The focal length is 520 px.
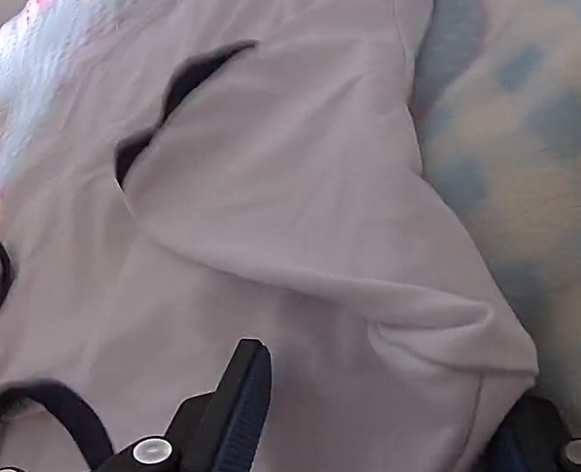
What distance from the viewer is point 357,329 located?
0.379 feet

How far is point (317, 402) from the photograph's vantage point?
0.372 ft

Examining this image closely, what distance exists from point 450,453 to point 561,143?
0.080 meters

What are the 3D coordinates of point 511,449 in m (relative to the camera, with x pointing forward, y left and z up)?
(0.078, -0.037, -0.037)

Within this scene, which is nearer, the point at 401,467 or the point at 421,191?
the point at 401,467

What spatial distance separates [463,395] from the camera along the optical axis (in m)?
0.090

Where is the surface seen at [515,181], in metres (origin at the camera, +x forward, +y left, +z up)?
(0.120, -0.055, 0.013)

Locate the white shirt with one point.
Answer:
(279, 179)

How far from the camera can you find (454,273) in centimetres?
10.3

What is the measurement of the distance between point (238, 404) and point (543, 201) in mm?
83

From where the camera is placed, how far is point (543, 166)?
117 millimetres

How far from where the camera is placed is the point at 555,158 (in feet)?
0.379

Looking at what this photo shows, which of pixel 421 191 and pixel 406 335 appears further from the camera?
pixel 421 191

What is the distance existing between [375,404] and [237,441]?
31 mm

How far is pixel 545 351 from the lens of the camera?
3.84 inches

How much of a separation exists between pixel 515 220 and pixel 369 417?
0.188 feet

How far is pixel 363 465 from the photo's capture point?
99mm
